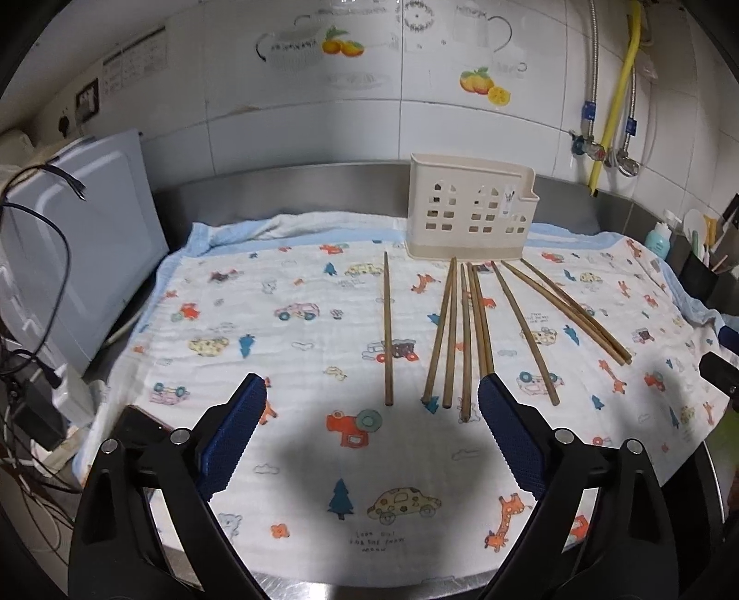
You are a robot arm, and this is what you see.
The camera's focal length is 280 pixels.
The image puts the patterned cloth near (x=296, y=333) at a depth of 293 millimeters.
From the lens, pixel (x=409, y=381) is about 249 millimeters away.
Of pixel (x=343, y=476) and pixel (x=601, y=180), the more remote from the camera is pixel (x=601, y=180).
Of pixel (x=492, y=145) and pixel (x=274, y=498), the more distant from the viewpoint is pixel (x=492, y=145).
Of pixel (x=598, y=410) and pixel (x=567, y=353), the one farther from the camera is pixel (x=567, y=353).
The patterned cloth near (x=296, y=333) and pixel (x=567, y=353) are 306 millimeters apart.
